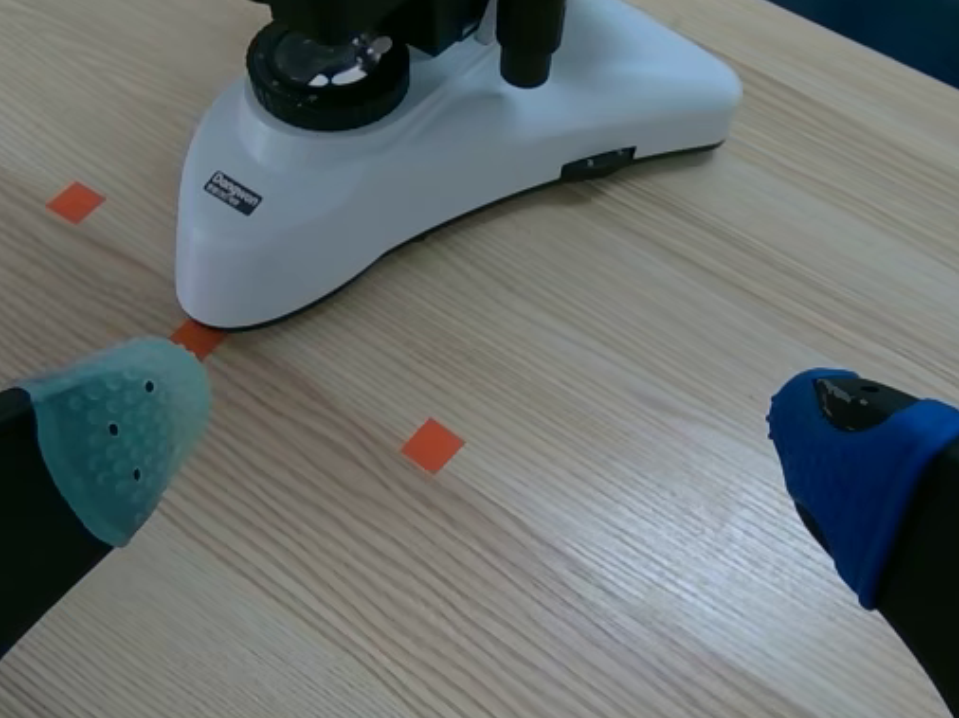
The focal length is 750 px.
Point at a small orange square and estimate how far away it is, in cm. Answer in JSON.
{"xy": [431, 446], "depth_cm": 31.3}
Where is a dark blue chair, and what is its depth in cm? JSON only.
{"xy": [910, 2], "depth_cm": 103.8}
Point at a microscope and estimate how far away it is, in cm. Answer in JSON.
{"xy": [495, 105], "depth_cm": 33.0}
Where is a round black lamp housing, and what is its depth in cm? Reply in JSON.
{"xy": [326, 69], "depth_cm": 28.8}
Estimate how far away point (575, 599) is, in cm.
28.8
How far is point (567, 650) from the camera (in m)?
0.279
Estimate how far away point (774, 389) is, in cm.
34.5
